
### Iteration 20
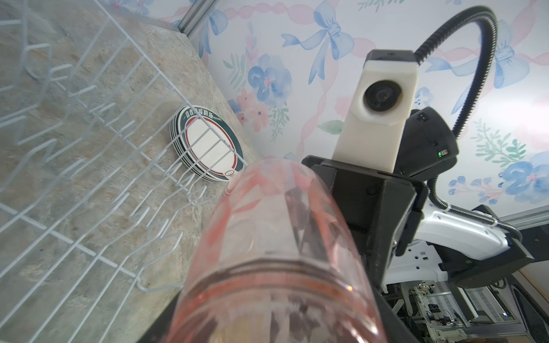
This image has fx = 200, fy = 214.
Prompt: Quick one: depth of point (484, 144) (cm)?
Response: 55.8 cm

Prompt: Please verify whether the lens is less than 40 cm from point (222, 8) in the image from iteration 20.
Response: nope

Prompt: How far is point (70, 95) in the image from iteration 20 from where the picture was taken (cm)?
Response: 27.9 cm


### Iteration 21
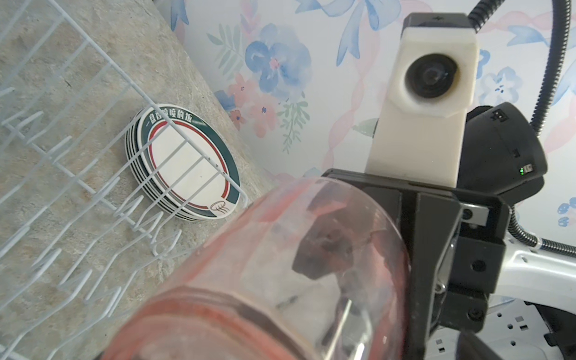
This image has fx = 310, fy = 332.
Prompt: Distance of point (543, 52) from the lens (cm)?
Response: 53.7 cm

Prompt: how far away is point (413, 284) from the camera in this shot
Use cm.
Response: 11.8 cm

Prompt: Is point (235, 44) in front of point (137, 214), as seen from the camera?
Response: nope

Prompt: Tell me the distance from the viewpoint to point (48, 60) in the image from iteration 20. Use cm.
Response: 27.6 cm

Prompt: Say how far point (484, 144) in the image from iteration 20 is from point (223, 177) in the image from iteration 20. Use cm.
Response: 71.1 cm

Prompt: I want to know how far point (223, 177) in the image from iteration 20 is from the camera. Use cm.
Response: 42.4 cm

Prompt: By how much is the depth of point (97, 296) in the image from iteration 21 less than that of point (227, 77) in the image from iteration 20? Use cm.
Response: 37.0 cm

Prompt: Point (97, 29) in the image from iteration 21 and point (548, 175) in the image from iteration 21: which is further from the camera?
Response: point (548, 175) in the image from iteration 21

